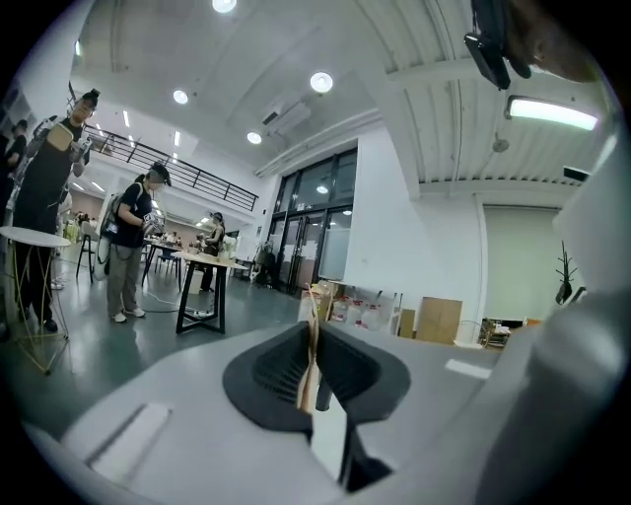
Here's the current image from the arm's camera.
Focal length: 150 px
Compared with point [262, 121], is point [349, 264] farther from the camera?
A) No
B) Yes
A) No
Any idea how far point [262, 121] is from point [349, 264]?
A) 21.5 ft
B) 15.3 ft
B) 15.3 ft
Can you tell me whether point [211, 198] or point [222, 291] is closer to the camera?
A) point [211, 198]
B) point [222, 291]
B) point [222, 291]
Is point [404, 164] or is point [359, 153] the farther one from the camera?
A) point [404, 164]
B) point [359, 153]
B) point [359, 153]
Can you tell how far point [186, 183] is from the camera?
A) 13.6 ft
B) 20.4 ft
A) 13.6 ft
Estimate the real-world distance between point [222, 291] and point [211, 198].
A) 10.6 ft
B) 16.6 ft
C) 6.8 ft
D) 25.8 ft
B) 16.6 ft
